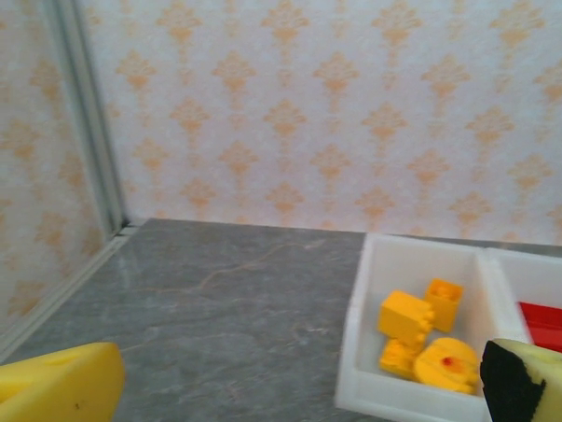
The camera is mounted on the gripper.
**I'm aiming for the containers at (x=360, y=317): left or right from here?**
Right

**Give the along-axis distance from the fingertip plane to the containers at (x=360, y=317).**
16.3cm

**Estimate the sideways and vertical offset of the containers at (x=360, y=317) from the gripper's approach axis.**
4.9cm to the right, 12.2cm down

